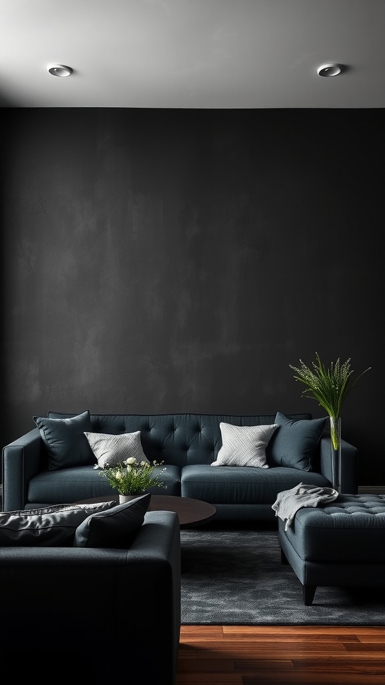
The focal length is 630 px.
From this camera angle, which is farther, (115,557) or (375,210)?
(375,210)

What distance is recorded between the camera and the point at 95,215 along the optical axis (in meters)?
5.68

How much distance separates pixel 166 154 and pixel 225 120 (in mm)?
625

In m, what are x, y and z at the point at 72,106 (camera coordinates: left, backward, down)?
(1.08, -5.65, -2.13)

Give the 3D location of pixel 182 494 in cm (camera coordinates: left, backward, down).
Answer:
(7, -458, 111)

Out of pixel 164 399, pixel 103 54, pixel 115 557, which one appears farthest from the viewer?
pixel 164 399

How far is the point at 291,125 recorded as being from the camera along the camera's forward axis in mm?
5699

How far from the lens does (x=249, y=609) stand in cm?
314

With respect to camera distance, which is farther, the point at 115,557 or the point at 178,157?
the point at 178,157

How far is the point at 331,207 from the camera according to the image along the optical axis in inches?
223

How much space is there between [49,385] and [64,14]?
2.98 m

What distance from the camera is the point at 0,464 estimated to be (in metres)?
5.86

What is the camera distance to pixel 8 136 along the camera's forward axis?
18.6 feet

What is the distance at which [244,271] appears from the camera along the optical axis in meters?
5.66

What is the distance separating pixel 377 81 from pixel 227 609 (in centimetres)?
425

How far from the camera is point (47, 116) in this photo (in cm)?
568

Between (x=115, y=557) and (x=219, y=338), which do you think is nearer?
(x=115, y=557)

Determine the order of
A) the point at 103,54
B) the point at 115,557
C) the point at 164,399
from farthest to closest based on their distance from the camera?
the point at 164,399 > the point at 103,54 > the point at 115,557

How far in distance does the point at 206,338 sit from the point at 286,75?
2280mm

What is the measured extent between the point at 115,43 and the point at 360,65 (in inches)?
75.2

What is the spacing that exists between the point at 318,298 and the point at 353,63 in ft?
6.36

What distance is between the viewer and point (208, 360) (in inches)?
222

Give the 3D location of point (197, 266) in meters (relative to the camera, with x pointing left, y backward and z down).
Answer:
(-0.05, -5.67, -0.69)
